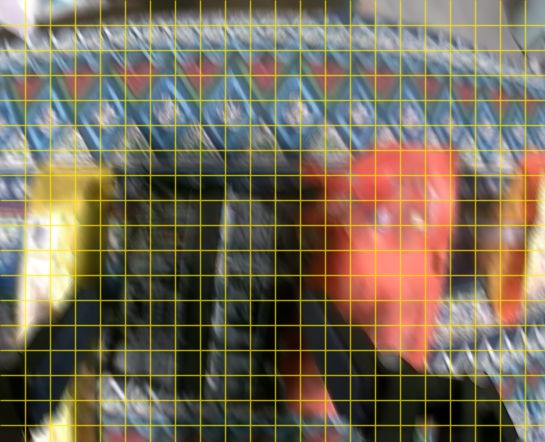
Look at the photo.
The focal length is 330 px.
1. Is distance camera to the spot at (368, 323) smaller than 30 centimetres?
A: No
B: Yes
B
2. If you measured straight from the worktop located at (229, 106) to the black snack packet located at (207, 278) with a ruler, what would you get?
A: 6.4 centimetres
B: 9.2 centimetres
B
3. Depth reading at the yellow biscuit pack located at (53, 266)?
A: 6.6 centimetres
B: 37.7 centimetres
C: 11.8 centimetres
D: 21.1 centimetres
C
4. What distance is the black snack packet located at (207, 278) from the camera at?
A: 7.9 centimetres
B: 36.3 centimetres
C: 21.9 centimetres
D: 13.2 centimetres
D
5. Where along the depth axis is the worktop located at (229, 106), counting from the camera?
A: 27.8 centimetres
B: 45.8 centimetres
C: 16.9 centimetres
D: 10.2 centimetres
C
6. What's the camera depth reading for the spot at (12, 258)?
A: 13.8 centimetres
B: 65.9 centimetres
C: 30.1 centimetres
A
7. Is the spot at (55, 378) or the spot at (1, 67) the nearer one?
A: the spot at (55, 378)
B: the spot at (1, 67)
A
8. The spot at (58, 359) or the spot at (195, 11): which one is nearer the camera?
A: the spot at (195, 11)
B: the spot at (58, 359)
B
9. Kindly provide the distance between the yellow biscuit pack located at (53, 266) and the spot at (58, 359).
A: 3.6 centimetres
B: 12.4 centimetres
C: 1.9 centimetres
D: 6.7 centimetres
D
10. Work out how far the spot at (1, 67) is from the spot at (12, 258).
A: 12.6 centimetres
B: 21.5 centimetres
A
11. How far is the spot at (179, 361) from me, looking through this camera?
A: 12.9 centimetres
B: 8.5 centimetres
A
